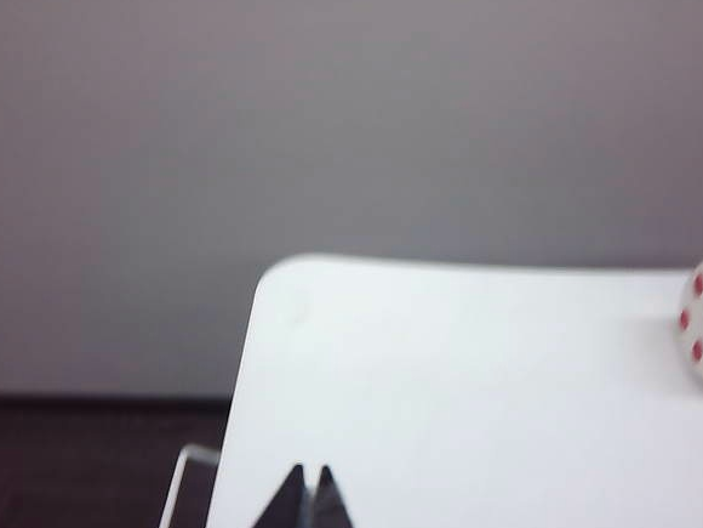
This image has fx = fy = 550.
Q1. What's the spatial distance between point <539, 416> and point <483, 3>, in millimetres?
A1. about 544 mm

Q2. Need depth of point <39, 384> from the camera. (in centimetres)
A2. about 119 cm

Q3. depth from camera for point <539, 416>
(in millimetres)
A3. about 367 mm

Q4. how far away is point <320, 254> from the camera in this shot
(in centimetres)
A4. about 95 cm

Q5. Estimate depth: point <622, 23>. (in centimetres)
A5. about 70 cm

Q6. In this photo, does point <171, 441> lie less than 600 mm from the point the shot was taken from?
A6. no

